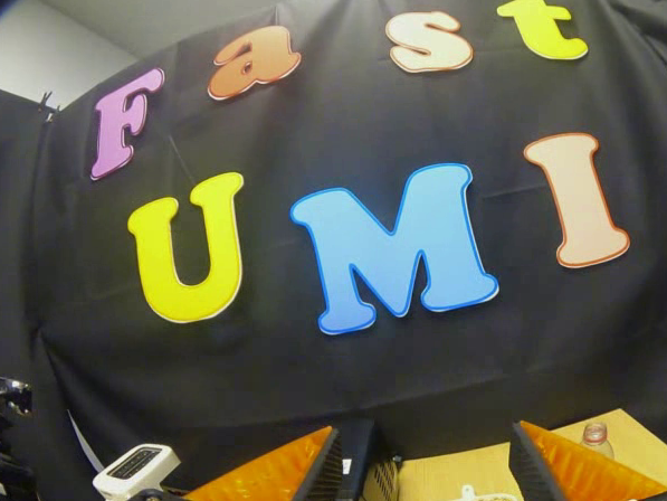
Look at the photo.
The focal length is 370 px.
further back: pixel (508, 352) or pixel (201, 190) = pixel (201, 190)
pixel (439, 109) distance to camera = 63.6 cm
sensor-to-pixel (213, 156) distance = 71.8 cm
pixel (646, 59) camera depth = 51.3 cm
pixel (405, 25) depth (from camera) = 68.5 cm
